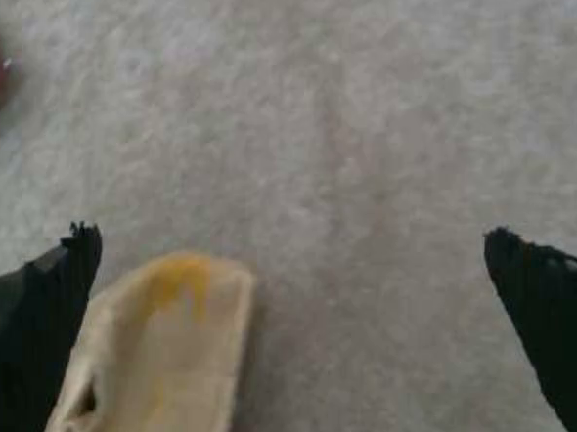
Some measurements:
Seen from the camera, pixel <396, 349> lies further off than pixel <197, 428> by about 4.0 cm.
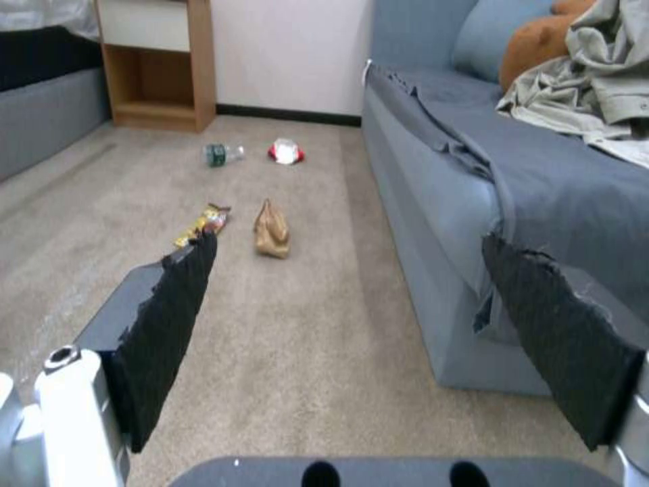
Seen from the camera, pixel <160, 77> lies further off than pixel <518, 381> by about 115.1 cm.
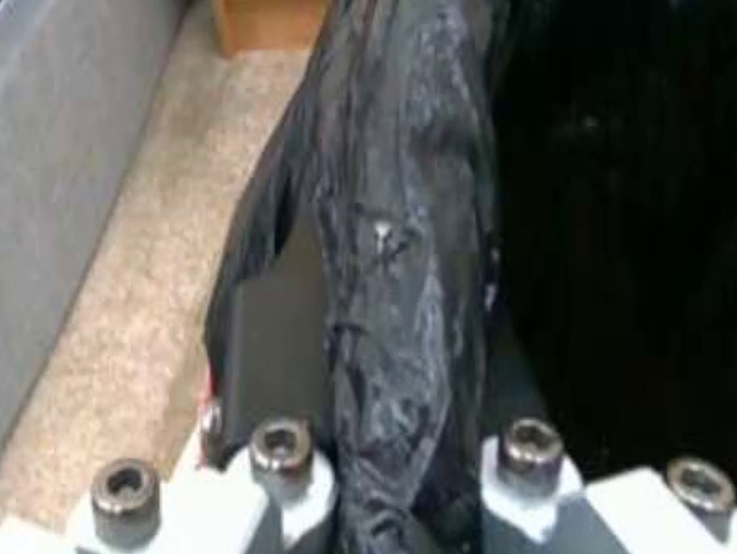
Seen from the camera, pixel <278, 29> lies further off than pixel <648, 42> by about 69.5 cm.
